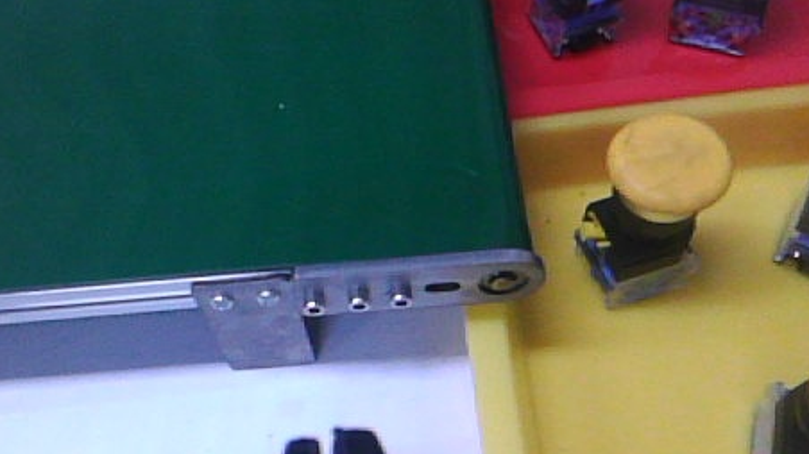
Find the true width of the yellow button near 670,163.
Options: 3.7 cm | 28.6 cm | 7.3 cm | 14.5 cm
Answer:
3.7 cm
